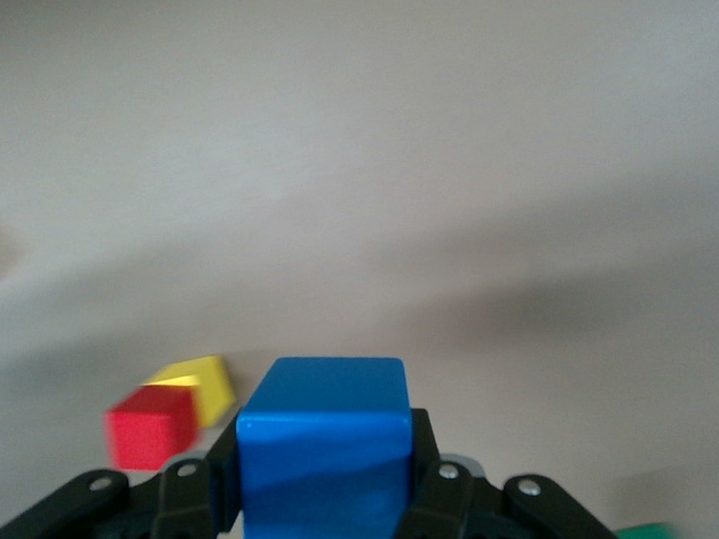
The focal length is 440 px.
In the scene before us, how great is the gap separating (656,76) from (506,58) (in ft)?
0.37

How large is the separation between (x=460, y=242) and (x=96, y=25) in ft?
1.18

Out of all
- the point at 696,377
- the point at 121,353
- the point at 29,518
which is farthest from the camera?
the point at 121,353

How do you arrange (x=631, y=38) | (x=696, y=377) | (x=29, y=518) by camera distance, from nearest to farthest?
(x=29, y=518), (x=631, y=38), (x=696, y=377)

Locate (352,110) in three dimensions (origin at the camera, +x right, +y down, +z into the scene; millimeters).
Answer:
(-6, -131, 365)

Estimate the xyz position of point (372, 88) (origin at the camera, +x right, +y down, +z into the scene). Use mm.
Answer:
(11, -147, 360)

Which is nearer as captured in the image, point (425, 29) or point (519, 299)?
point (425, 29)

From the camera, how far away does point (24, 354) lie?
44.8 centimetres

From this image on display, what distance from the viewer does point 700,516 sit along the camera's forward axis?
0.39 metres

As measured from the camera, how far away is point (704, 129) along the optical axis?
0.34 meters

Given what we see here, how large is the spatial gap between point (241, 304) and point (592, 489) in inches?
14.40

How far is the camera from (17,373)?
1.487 feet

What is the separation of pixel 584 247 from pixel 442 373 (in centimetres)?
16.2

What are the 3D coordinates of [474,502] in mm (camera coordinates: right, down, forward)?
(28, 57, 108)

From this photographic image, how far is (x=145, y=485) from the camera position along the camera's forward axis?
0.373 feet

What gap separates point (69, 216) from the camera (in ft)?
1.35

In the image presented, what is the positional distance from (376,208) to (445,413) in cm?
19.7

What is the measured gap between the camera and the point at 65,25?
0.38 meters

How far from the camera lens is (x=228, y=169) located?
38.7 centimetres

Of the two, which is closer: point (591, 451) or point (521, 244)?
point (521, 244)

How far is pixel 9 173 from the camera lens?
41.2cm

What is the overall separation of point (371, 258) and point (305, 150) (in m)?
0.11

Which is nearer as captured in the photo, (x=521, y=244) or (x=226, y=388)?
(x=521, y=244)
